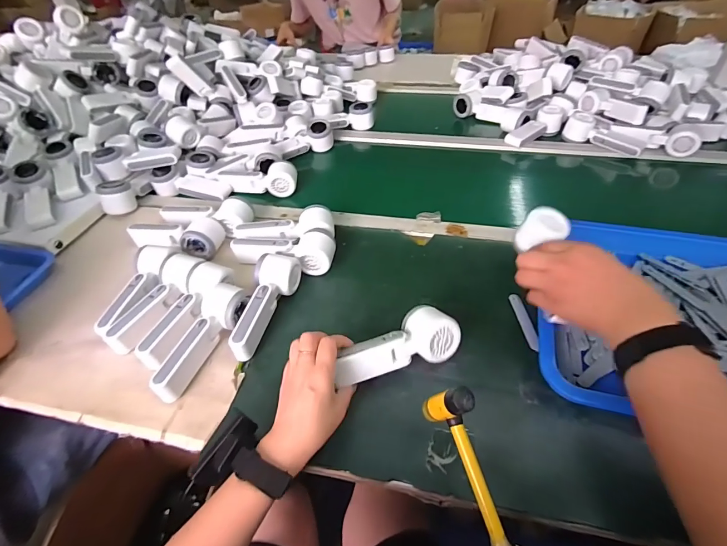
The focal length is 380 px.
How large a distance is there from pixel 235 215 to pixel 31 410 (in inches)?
15.08

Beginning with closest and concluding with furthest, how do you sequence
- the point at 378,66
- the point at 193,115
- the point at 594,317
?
the point at 594,317, the point at 193,115, the point at 378,66

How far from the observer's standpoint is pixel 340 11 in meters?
1.55

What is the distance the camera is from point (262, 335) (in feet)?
1.73

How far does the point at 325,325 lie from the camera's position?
1.796 ft

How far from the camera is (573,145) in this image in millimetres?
905

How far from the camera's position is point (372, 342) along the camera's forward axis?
452 millimetres

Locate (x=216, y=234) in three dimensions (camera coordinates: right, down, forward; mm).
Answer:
(-253, -66, 650)

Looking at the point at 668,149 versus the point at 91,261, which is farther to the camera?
the point at 668,149

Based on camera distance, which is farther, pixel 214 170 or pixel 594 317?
pixel 214 170

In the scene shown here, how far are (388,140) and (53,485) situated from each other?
0.98m

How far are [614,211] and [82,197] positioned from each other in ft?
4.42

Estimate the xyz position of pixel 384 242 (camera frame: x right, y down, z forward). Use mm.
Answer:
(37, -53, 666)

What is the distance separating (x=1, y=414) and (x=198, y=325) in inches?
14.20

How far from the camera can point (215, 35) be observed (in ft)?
3.70

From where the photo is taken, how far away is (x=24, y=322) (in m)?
0.57

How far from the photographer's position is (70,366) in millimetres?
501

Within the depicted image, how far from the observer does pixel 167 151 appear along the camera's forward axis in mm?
797

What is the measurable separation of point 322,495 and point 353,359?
291 millimetres

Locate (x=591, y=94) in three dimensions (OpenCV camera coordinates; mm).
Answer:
(555, -433, 923)

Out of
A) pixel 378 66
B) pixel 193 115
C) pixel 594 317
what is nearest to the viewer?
pixel 594 317

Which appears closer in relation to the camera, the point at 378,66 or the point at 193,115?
the point at 193,115

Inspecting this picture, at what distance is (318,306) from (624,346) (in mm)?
380
